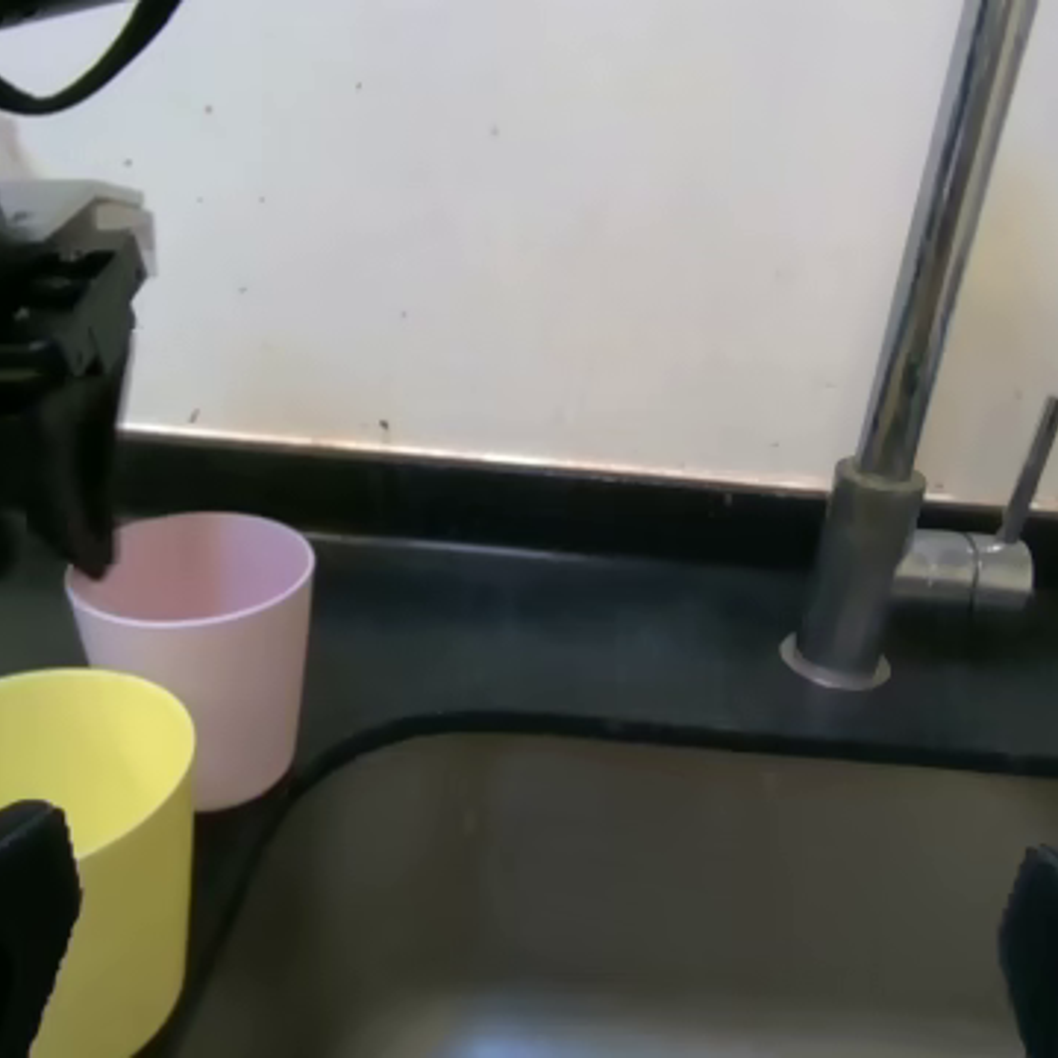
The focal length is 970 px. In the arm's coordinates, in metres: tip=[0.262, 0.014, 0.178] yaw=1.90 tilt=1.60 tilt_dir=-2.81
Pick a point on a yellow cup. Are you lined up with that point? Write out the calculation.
Yellow cup: pixel (69, 736)
Going straight down, the gripper lands: below the picture
Gap right in the picture ~ -0.128 m
Gap up in the picture ~ 0.130 m
Picture right, in the arm's axes = (cos(yaw), sin(yaw)) = (cos(1.90), sin(1.90)) = (-0.323, 0.946)
Picture up, in the arm's axes = (-sin(yaw), cos(yaw)) = (-0.946, -0.323)
Move = gap right * picture right + gap up * picture up = -0.128 * (-0.323, 0.946) + 0.130 * (-0.946, -0.323) = (-0.082, -0.163) m
Goal = tip + move = (0.262, 0.014) + (-0.082, -0.163) = (0.180, -0.149) m
Length of the move = sqrt((-0.082)**2 + (-0.163)**2) = 0.182 m
Lined up (within 0.02 m)? 0.182 >= 0.02, so no
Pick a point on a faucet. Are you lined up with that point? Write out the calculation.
Faucet: pixel (886, 562)
Going straight down, the gripper lands: below the picture
Gap right in the picture ~ 0.143 m
Gap up in the picture ~ 0.282 m
Picture right, in the arm's axes = (cos(yaw), sin(yaw)) = (cos(1.90), sin(1.90)) = (-0.323, 0.946)
Picture up, in the arm's axes = (-sin(yaw), cos(yaw)) = (-0.946, -0.323)
Move = gap right * picture right + gap up * picture up = 0.143 * (-0.323, 0.946) + 0.282 * (-0.946, -0.323) = (-0.313, 0.044) m
Goal = tip + move = (0.262, 0.014) + (-0.313, 0.044) = (-0.051, 0.058) m
Length of the move = sqrt((-0.313)**2 + 0.044**2) = 0.316 m
Lined up (within 0.02 m)? 0.316 >= 0.02, so no
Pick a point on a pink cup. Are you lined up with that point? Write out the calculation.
Pink cup: pixel (227, 621)
Going straight down, the gripper lands: below the picture
Gap right in the picture ~ -0.094 m
Gap up in the picture ~ 0.167 m
Picture right, in the arm's axes = (cos(yaw), sin(yaw)) = (cos(1.90), sin(1.90)) = (-0.323, 0.946)
Picture up, in the arm's axes = (-sin(yaw), cos(yaw)) = (-0.946, -0.323)
Move = gap right * picture right + gap up * picture up = -0.094 * (-0.323, 0.946) + 0.167 * (-0.946, -0.323) = (-0.128, -0.143) m
Goal = tip + move = (0.262, 0.014) + (-0.128, -0.143) = (0.134, -0.129) m
Length of the move = sqrt((-0.128)**2 + (-0.143)**2) = 0.192 m
Lined up (within 0.02 m)? 0.192 >= 0.02, so no
